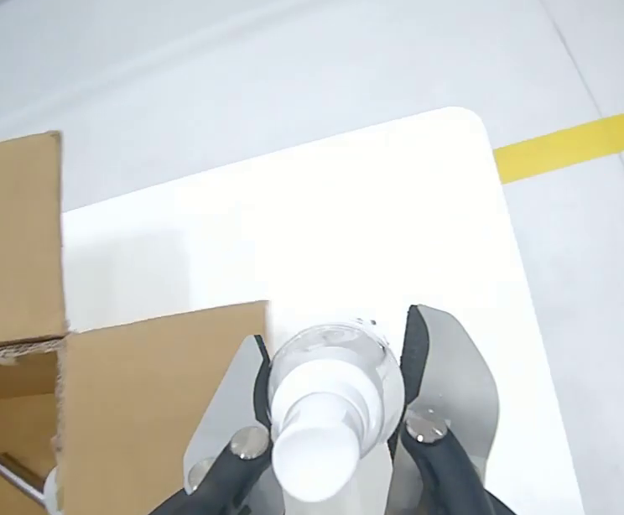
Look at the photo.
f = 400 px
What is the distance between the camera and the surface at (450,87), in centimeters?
116.0 centimeters
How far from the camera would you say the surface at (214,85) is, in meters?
1.379 meters
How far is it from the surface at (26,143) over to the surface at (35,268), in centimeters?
8.2 centimeters
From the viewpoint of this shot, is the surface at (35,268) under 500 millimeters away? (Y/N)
Y
